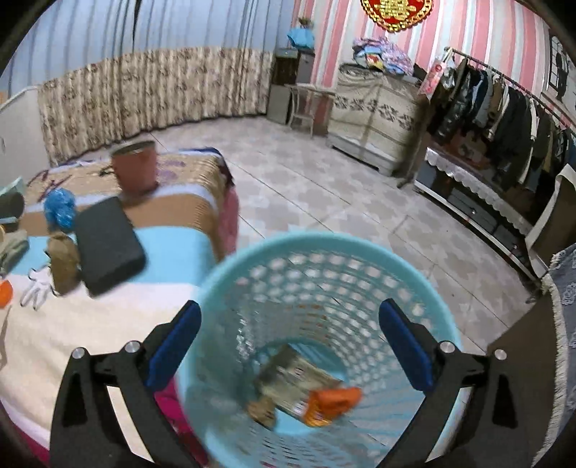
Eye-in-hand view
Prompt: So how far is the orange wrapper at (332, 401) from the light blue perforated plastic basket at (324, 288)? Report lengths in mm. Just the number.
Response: 177

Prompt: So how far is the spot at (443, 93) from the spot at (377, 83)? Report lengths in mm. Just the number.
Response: 560

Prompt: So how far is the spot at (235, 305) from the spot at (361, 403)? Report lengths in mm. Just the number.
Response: 240

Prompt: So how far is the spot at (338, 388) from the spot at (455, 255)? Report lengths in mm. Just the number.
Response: 1281

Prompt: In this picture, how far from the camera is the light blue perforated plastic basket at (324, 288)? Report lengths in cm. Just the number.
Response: 27.8

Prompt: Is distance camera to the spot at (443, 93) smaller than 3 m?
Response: Yep

